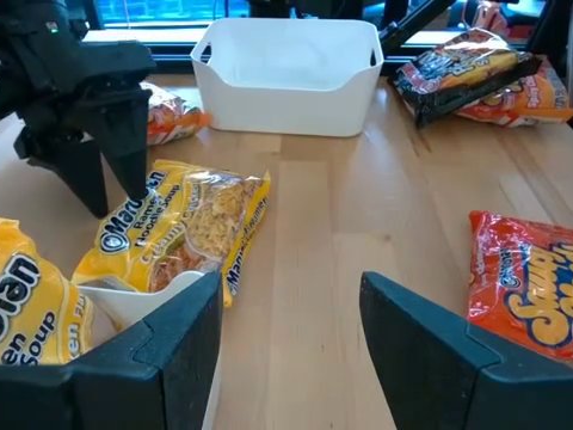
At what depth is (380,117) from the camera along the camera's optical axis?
0.47 m

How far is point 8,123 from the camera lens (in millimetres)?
439

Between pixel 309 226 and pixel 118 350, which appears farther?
pixel 309 226

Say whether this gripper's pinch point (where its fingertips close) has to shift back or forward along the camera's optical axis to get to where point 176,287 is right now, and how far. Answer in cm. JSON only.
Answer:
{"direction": "forward", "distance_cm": 8.8}

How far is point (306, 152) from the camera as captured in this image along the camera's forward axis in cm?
41.1

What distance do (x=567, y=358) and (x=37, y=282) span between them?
266 mm

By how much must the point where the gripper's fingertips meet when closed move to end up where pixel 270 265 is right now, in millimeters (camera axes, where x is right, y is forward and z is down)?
(-14, 191, 19)

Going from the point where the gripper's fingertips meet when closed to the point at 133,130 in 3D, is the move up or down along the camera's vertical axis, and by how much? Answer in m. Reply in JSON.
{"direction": "up", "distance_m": 0.080}

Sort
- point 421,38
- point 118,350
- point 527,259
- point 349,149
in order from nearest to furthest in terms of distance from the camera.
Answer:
point 118,350 → point 527,259 → point 349,149 → point 421,38

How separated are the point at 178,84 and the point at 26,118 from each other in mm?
282

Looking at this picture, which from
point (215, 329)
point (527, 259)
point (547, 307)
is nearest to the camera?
point (215, 329)

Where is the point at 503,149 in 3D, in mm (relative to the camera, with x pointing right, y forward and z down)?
(227, 426, -68)

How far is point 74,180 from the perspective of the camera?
1.042 ft

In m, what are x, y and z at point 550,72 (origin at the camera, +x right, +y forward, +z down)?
(0.290, 0.449, -0.157)

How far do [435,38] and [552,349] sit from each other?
0.49 m

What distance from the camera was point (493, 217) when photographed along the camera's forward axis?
0.31 metres

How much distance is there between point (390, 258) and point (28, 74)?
28.4cm

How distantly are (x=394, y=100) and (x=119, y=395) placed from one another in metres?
0.51

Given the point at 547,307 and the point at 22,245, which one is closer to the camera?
the point at 22,245

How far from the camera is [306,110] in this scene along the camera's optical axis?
40.3cm

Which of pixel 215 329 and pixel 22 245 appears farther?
pixel 22 245

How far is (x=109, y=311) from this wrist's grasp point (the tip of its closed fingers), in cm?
14.8

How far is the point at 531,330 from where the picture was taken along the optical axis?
0.22 metres

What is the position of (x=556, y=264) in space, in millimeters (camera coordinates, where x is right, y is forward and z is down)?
(169, 256, 31)

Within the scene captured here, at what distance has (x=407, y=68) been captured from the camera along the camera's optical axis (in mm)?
483

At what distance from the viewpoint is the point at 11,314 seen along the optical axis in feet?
0.50

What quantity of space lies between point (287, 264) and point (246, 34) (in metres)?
0.33
